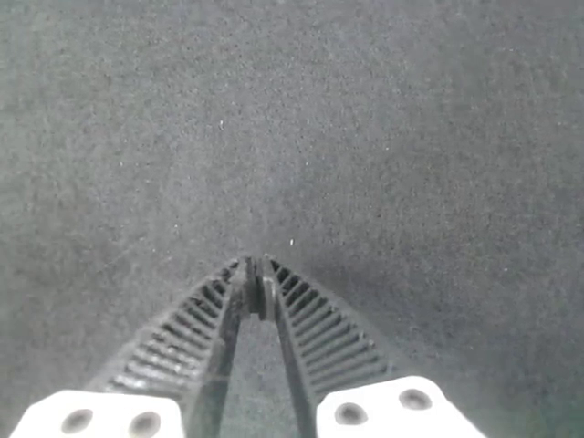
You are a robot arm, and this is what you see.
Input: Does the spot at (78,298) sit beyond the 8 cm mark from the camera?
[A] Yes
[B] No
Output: A
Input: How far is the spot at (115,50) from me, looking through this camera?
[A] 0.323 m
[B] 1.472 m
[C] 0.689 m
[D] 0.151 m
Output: D
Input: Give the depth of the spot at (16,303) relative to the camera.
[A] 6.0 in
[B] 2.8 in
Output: A
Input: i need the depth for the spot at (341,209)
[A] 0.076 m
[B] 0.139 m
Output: B
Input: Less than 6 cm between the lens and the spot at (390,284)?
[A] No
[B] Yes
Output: A
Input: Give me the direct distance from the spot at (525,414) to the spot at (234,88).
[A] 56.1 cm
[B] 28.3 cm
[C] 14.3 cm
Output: C
